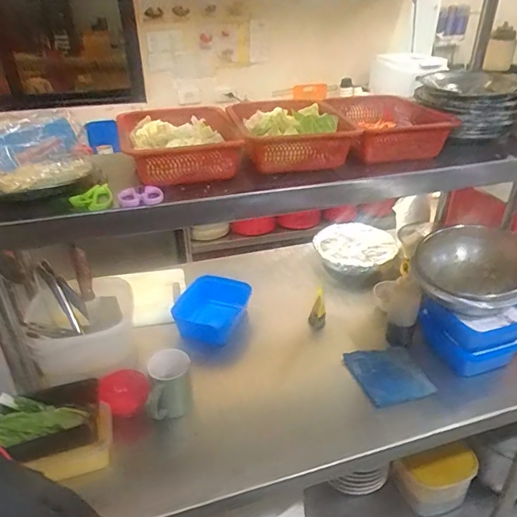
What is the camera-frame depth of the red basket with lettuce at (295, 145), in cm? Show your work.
Edge pixels: (243, 139), (361, 130)
Actual size parallel to the image plane ~ 24.7 cm
Apparent size = sqrt((361 - 243)**2 + (139 - 130)**2) = 118 px
Focal length ~ 450 px
Distance from the camera = focal length * actual size / apparent size = 450 * 24.7 / 118 = 94.2 cm
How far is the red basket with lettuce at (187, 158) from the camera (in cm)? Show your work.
Edge pixels: (121, 151), (242, 137)
Actual size parallel to the image plane ~ 24.2 cm
Apparent size = sqrt((242 - 121)**2 + (151 - 137)**2) = 122 px
Distance from the camera = focal length * actual size / apparent size = 450 * 24.2 / 122 = 89.3 cm
